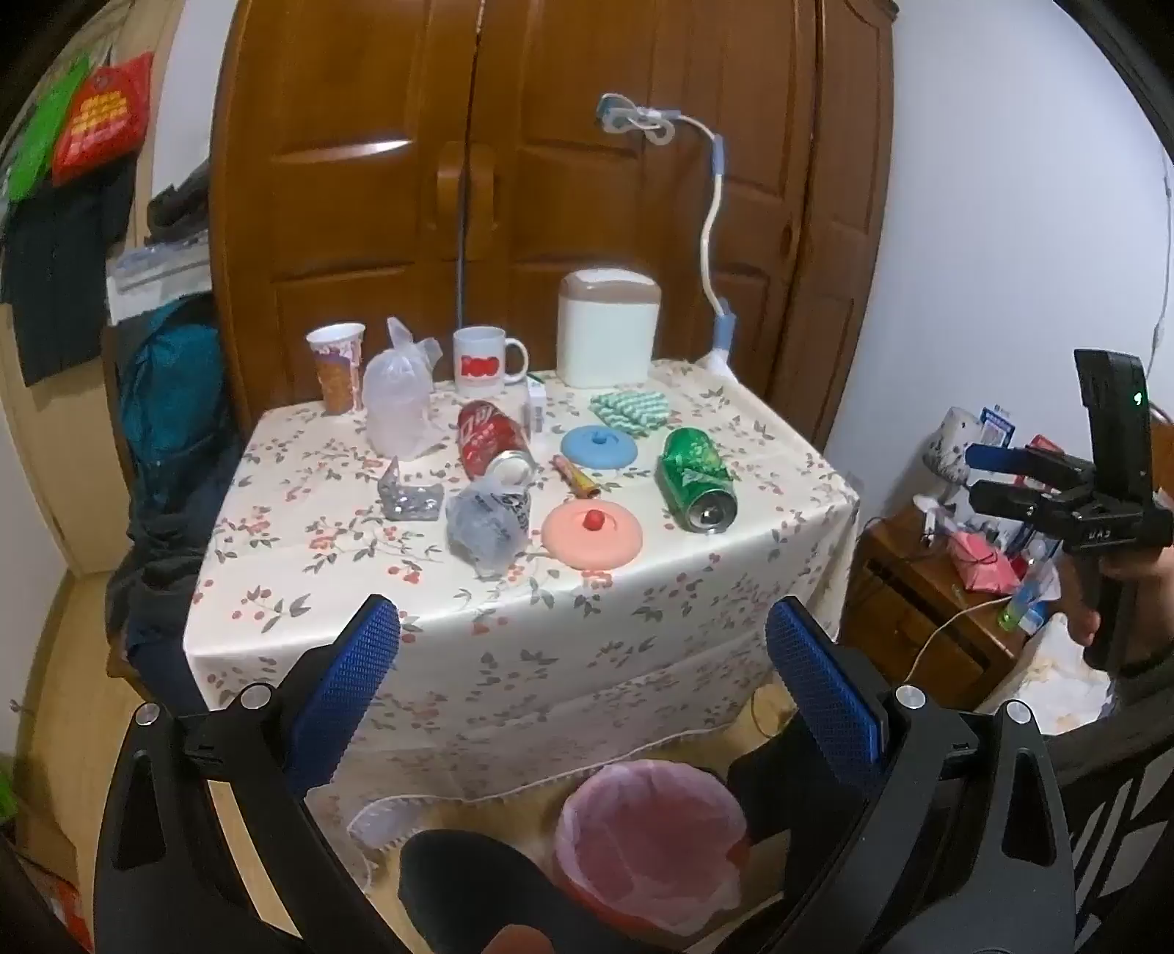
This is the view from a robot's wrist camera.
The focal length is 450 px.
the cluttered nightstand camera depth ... 755 millimetres
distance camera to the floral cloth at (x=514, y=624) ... 371 millimetres
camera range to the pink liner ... 427 millimetres
